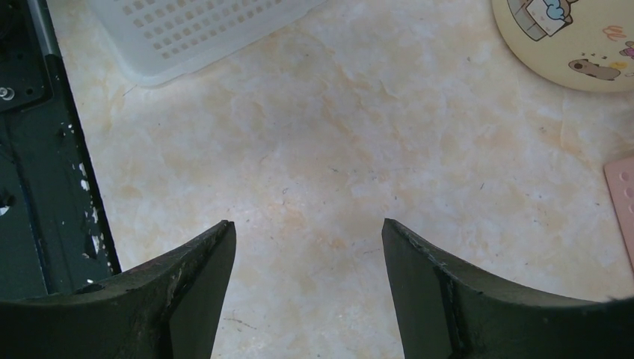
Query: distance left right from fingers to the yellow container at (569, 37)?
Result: 203 mm to the right, more or less.
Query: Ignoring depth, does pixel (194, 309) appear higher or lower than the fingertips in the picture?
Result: Pixel (194, 309) is lower in the picture.
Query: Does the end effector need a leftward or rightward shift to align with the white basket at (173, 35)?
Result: Left, no doubt.
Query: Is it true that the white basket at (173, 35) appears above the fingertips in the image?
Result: Yes.
